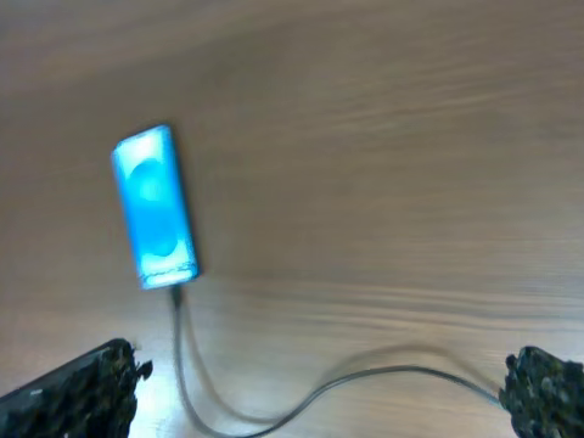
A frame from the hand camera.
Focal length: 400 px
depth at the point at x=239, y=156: 15.2 in
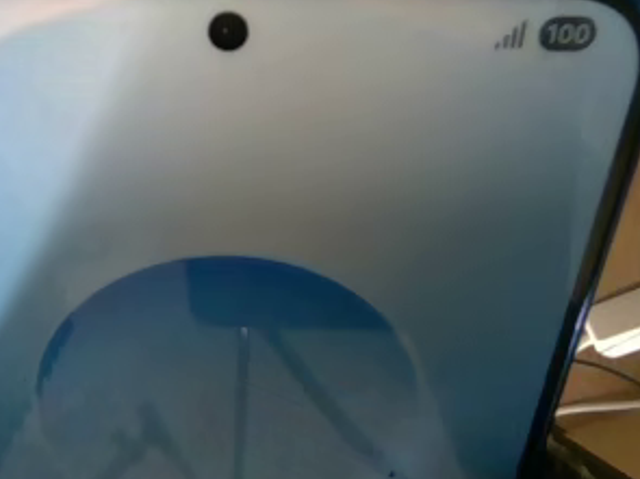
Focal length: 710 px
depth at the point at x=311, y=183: 2.6 in
